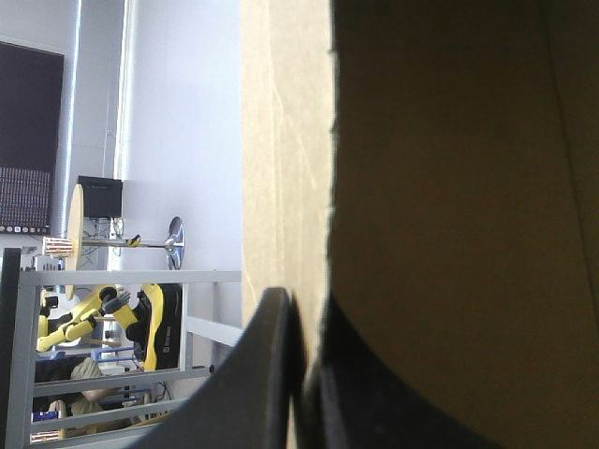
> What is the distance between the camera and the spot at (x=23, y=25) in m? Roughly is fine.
3.6m.
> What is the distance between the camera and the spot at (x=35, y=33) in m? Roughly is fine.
3.7m.
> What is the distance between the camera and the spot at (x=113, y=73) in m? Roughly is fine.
4.0m.
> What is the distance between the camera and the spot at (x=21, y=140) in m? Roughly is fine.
3.6m.
